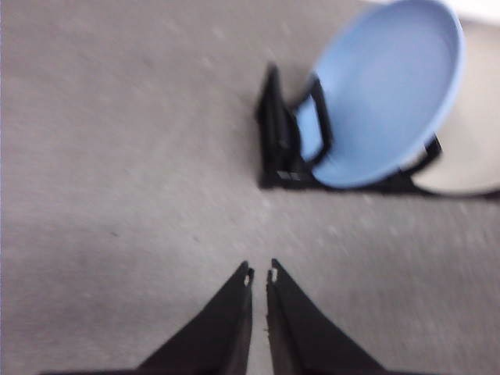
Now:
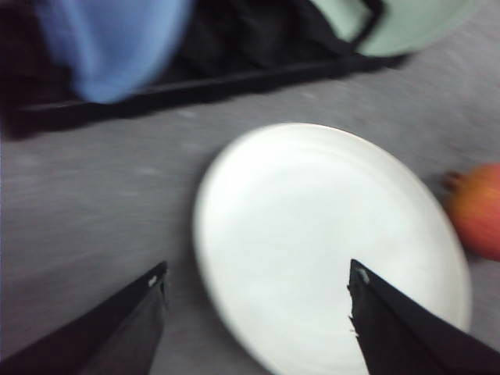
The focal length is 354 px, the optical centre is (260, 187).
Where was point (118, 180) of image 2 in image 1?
[317, 232]
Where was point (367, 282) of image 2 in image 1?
on the gripper
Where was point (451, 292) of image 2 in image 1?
out of view
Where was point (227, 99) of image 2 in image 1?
[397, 195]
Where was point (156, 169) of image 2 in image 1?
[342, 232]
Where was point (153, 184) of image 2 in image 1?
[338, 242]
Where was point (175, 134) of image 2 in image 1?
[357, 211]
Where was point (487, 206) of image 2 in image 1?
out of view
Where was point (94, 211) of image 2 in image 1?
[301, 248]
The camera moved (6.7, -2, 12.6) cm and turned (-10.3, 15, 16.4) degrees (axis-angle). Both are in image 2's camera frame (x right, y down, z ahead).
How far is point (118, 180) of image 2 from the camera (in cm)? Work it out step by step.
Match in image 1: (317, 232)
Lens distortion: small
With the camera's turn undone = (317, 232) rotated by (10.3, -15, -16.4) degrees = (226, 164)
Parallax in x = 226 - 118 = 108 px
Pixels from centre = 226 - 260 = -34 px
Depth = (focal length · move right - pixels from centre · move ahead) / parallax = (354 · 6.7 - (-34) · 12.6) / 108 = (2371.8 - (-428.4)) / 108 = 2800.2 / 108 = 25.9 cm
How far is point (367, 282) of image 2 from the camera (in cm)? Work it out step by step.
Match in image 1: it moves with the camera, so can't triangulate
Depth by eye ≈ 11.0 cm
